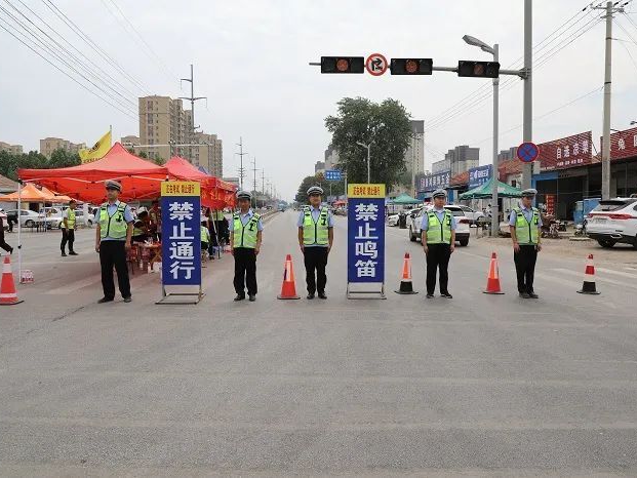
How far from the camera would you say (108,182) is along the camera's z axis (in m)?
10.2

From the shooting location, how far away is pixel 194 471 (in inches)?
142

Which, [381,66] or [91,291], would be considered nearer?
[91,291]

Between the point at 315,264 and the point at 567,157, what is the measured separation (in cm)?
3059

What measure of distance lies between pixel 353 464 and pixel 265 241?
2315 cm

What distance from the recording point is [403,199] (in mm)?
47606

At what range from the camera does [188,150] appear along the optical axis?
214 feet

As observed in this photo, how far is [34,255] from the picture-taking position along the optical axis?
2047 centimetres

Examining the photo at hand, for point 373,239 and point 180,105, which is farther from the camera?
point 180,105

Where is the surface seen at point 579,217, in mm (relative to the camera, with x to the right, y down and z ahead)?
(14170, -1144, 31060)

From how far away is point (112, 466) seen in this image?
368 cm

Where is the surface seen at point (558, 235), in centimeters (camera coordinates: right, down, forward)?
(1096, -16, 2608)

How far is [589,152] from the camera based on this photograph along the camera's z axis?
33082 mm

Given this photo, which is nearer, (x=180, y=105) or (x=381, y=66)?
(x=381, y=66)

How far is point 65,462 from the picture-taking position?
3.75 meters

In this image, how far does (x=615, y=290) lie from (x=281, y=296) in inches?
254

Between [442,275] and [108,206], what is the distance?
595 centimetres

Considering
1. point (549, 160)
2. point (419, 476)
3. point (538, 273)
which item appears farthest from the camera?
point (549, 160)

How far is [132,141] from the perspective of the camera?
74.7 m

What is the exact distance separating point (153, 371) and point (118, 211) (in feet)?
15.9

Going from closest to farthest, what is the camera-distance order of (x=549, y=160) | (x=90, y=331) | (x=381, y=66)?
1. (x=90, y=331)
2. (x=381, y=66)
3. (x=549, y=160)

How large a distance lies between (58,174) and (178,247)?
210 inches

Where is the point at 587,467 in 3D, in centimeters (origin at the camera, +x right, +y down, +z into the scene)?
(172, 146, 365)
